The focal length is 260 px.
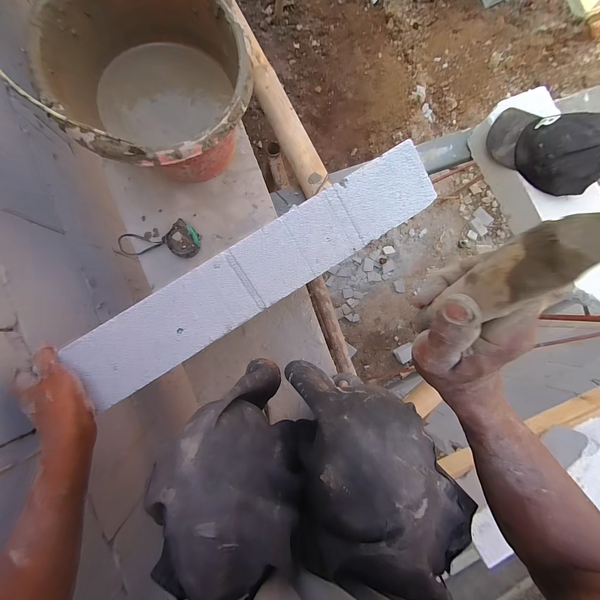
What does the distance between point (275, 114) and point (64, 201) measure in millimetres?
591

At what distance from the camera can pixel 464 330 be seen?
0.487 feet

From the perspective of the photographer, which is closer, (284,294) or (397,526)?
(397,526)

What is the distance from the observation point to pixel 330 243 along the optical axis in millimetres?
371

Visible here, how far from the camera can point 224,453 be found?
7.85 inches

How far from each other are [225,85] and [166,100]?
0.10m

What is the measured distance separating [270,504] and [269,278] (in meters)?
0.25

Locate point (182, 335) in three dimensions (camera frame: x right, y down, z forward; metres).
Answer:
(-0.164, 0.049, 0.358)

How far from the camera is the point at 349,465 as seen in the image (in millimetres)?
195

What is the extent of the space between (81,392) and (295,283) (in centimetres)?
30.3

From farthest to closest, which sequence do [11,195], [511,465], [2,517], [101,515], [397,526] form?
[11,195], [101,515], [2,517], [511,465], [397,526]

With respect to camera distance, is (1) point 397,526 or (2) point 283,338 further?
(2) point 283,338

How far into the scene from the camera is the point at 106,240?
30.71 inches

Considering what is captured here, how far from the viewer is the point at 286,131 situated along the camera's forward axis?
0.68 meters

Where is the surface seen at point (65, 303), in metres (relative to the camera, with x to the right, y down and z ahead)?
(-0.487, 0.007, 0.534)

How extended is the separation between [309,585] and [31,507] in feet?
0.93

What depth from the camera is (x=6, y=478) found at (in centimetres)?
32.1

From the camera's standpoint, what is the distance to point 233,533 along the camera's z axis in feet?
0.64

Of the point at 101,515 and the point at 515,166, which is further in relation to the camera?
the point at 515,166

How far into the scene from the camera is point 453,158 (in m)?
0.80

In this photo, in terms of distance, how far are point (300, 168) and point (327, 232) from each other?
1.335ft

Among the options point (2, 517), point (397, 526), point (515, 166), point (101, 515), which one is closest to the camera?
point (397, 526)

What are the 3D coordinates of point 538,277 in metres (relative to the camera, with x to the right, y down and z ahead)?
(0.100, -0.010, 0.108)
